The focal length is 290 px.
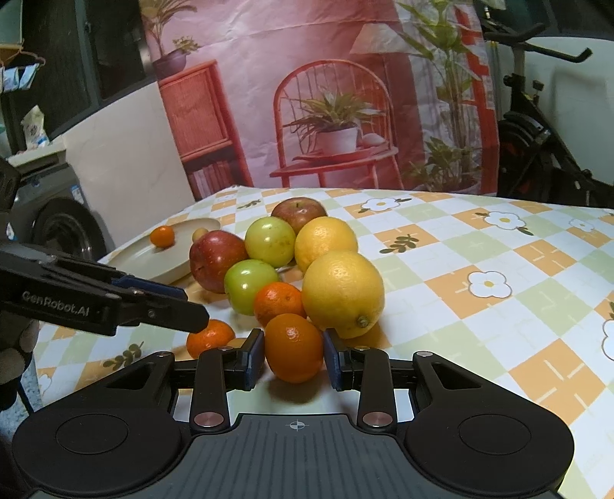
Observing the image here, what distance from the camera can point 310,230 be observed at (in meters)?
0.246

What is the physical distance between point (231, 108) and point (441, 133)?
0.784 m

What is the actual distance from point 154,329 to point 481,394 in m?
0.277

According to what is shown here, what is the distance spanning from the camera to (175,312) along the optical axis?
144 mm

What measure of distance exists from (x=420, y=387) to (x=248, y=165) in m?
0.952

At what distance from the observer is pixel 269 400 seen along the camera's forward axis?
0.549ft

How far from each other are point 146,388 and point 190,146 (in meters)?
0.962

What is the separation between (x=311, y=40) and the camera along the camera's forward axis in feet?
2.376

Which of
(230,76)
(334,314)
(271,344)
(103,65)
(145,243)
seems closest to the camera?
(271,344)

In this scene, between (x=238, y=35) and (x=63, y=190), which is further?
(x=63, y=190)

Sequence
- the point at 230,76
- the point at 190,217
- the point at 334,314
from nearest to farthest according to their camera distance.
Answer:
1. the point at 334,314
2. the point at 190,217
3. the point at 230,76

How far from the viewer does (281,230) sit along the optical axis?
10.17 inches

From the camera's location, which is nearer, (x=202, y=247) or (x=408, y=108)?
(x=202, y=247)

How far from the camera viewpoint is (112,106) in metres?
0.975

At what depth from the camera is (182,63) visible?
70.9 centimetres

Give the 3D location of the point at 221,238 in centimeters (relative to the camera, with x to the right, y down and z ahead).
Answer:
(-7.0, -2.8, 26.5)

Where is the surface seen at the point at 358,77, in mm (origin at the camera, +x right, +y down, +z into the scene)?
(216, -653, 804)

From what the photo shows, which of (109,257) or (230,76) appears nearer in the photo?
(109,257)

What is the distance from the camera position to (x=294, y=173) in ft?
3.140

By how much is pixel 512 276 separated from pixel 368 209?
0.235m

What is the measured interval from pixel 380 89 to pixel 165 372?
1.055 metres

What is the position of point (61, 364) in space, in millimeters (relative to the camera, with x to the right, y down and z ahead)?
(-268, 111, 231)

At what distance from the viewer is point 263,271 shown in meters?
0.233
